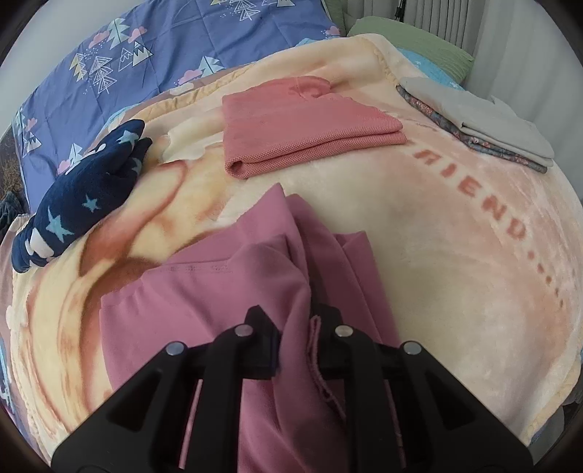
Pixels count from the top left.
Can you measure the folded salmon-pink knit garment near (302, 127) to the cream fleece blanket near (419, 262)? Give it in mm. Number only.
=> 163
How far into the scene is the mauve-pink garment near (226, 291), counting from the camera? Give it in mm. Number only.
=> 136
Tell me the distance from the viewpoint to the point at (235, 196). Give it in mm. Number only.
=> 188
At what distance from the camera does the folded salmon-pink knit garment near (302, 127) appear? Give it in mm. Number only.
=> 206
